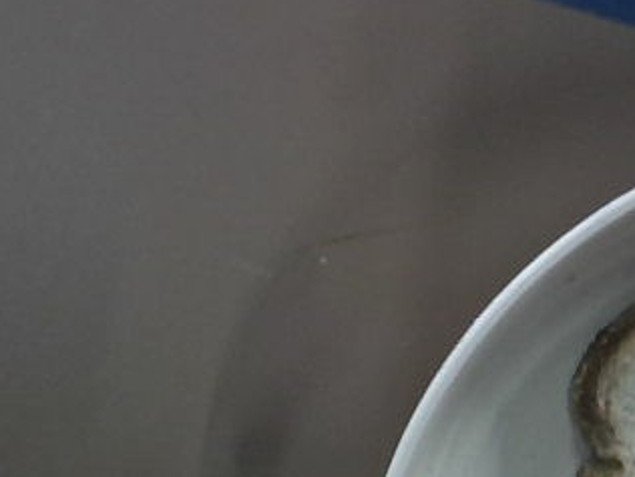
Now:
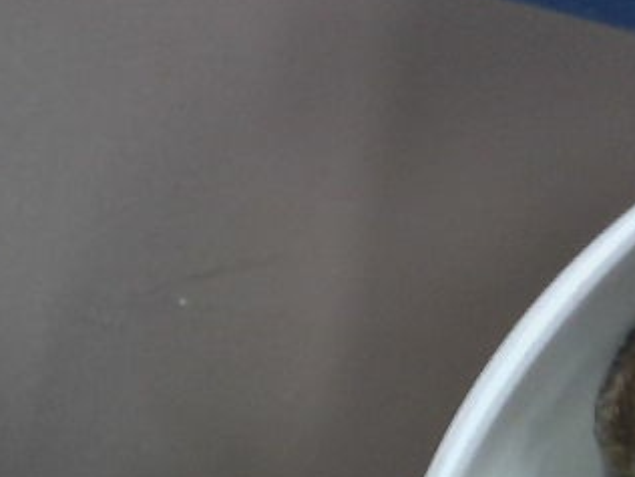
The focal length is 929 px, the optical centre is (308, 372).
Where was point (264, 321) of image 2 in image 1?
[386, 281]
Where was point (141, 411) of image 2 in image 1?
[279, 352]
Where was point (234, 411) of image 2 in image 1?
[355, 357]
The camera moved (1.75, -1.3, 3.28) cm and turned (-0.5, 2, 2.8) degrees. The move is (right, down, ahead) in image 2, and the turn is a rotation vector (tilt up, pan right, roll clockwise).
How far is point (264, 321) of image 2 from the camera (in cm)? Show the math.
Match in image 1: (386, 281)
Lens distortion: small
With the camera's turn undone = (386, 281) rotated by (0.5, -2, -2.8) degrees = (349, 270)
Parallax in x = 349 - 264 = 85 px
Pixels from centre = 349 - 308 = 41 px
Depth = (focal length · move right - pixels from centre · move ahead) / parallax = (929 · 1.75 - 41 · 3.28) / 85 = (1625.75 - 134.48) / 85 = 1491.27 / 85 = 17.5 cm
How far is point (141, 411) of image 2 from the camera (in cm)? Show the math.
Match in image 1: (279, 352)
Lens distortion: small
With the camera's turn undone = (279, 352) rotated by (0.5, -2, -2.8) degrees = (245, 346)
Parallax in x = 245 - 141 = 104 px
Pixels from centre = 245 - 308 = -63 px
Depth = (focal length · move right - pixels from centre · move ahead) / parallax = (929 · 1.75 - (-63) · 3.28) / 104 = (1625.75 - (-206.64)) / 104 = 1832.39 / 104 = 17.6 cm
